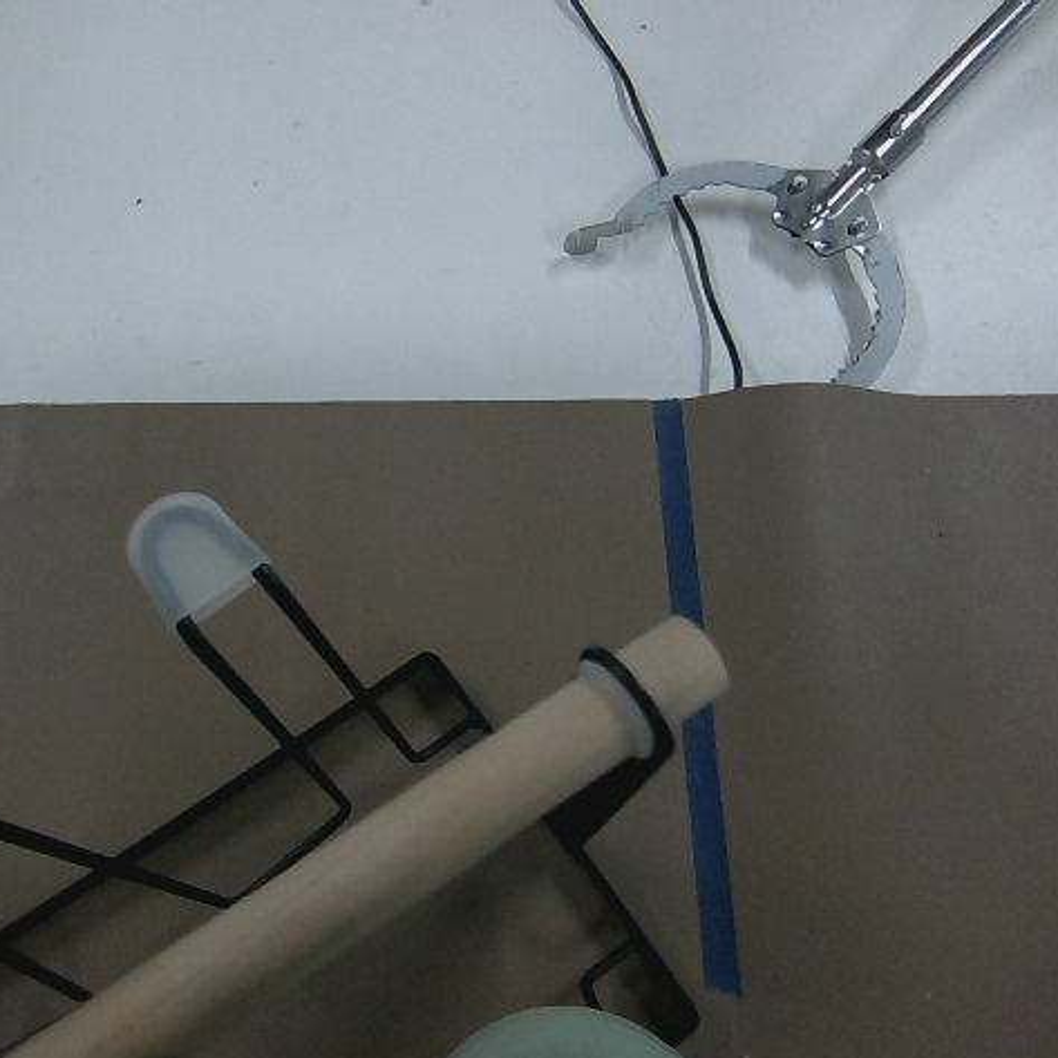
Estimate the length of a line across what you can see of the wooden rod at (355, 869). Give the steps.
Real size ≈ 1.4 cm
Opposite edges: (334, 837), (388, 920)
Size in pixels = √((388 - 334)² + (920 - 837)²) = 99 px
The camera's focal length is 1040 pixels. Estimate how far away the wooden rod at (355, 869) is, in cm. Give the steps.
Depth = focal length · real size / size in pixels = 1040 · 1.4 / 99 = 14.7 cm
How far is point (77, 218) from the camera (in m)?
0.537
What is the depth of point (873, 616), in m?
0.341
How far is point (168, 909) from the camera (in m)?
0.305
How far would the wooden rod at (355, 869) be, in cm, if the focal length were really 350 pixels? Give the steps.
Depth = focal length · real size / size in pixels = 350 · 1.4 / 99 = 4.9 cm
